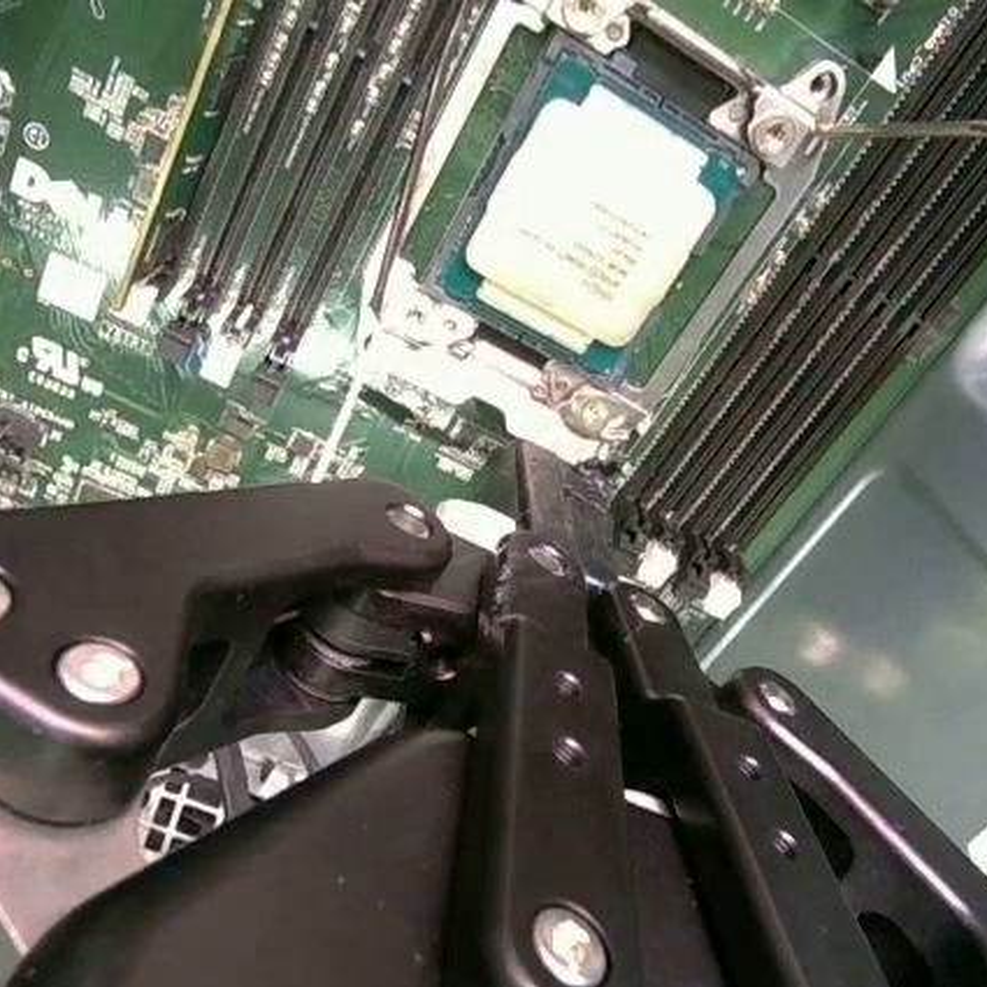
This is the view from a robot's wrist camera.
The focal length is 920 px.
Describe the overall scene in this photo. A black mechanical gripper reaches in from the bottom of the view toward a green circuit board. A square processor with a shiny metal lid sits in an open socket, with rows of black memory slots on both sides. Bright light glares off the metal parts.
Now find how far the cpu at (584, 221) is from the thin locking lever at (967, 128). In centimeters, please. Around 7.3 centimetres.
Does the width of the cpu at (584, 221) exceed 2 centimetres? Answer yes or no. Yes.
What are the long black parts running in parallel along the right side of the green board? They are memory slots.
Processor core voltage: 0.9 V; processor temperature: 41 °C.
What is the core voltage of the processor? The processor's core voltage is 0.9 V.
